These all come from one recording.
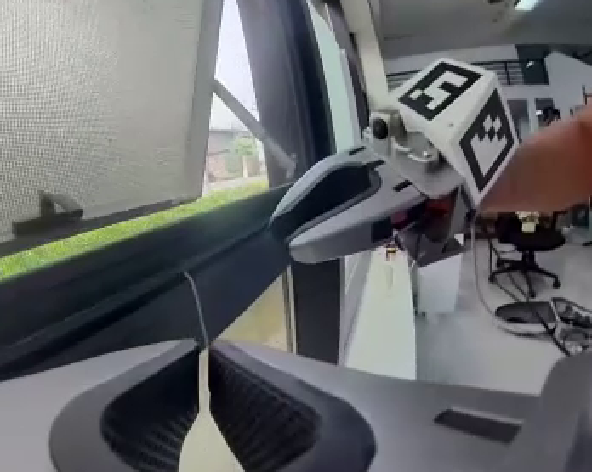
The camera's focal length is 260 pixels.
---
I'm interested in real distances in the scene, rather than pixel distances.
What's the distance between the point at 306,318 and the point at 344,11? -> The distance is about 280.2 cm.
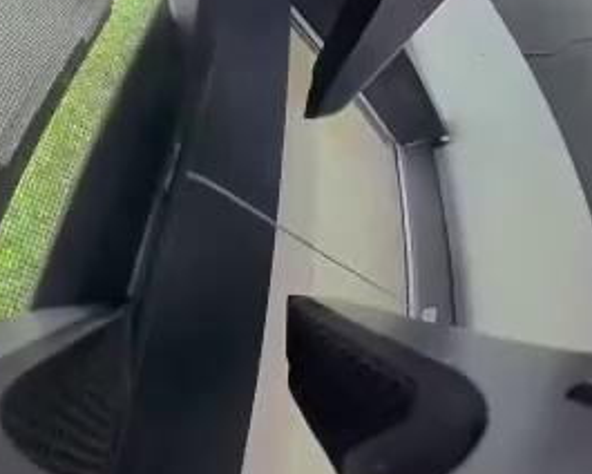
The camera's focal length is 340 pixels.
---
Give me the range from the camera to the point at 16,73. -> It's about 29.0 cm away.
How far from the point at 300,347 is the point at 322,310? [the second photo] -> Estimated: 1.5 cm.
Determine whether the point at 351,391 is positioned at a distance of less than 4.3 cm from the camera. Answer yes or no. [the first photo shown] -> No
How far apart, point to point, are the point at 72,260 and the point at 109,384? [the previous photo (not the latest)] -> I'd say 8.8 cm.
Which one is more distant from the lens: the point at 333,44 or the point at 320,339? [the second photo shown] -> The more distant is the point at 333,44.
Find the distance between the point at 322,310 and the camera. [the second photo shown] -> It's 8.9 cm away.
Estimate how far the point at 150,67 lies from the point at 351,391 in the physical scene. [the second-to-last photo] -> About 58.4 cm.
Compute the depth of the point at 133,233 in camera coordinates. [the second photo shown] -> Looks like 10.0 cm.
